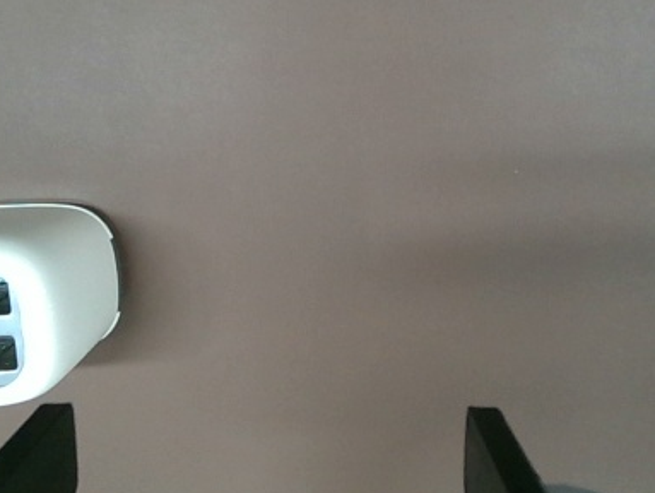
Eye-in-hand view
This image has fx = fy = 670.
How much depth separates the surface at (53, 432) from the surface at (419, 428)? Behind the surface at (53, 432), at a greater camera distance, sits the surface at (419, 428), by 52.8 cm.
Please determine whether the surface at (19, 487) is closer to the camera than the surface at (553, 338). Yes
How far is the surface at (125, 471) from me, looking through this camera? Seen from the camera, the surface at (125, 471) lies at a depth of 67.1 cm.
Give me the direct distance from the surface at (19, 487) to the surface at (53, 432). The straight-line distance between the surface at (19, 487) and the surface at (53, 432) is 1.6 cm.
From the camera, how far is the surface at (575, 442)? The depth at the surface at (575, 442) is 67.4 cm.
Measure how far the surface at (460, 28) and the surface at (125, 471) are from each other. The distance separating the surface at (460, 28) and the surface at (125, 471) is roughly 53.6 cm.
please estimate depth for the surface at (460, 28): From the viewpoint of this photo, the surface at (460, 28) is 58.7 cm away.
